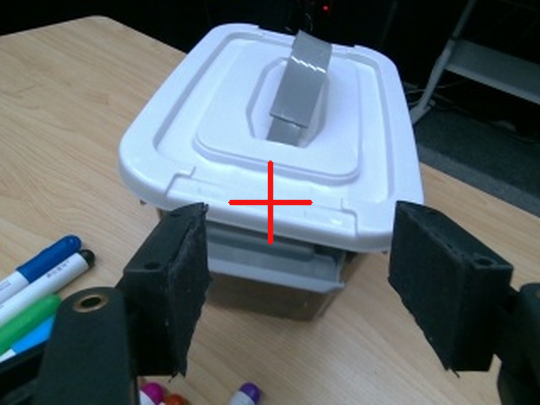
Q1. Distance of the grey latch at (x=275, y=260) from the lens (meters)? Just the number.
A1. 0.220

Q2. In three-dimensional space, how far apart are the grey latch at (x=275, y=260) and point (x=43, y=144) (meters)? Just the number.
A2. 0.309

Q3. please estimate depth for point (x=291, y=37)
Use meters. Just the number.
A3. 0.346

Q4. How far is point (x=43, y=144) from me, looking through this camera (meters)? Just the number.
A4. 0.385

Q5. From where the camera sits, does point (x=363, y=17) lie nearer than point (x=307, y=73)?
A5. Nope

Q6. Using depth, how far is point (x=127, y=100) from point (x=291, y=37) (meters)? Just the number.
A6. 0.236

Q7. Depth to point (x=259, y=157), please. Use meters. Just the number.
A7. 0.207

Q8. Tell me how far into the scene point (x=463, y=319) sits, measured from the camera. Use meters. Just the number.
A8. 0.070

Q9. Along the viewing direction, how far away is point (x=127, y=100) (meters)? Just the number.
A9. 0.465

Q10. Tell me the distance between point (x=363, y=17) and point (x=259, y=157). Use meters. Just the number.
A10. 1.884

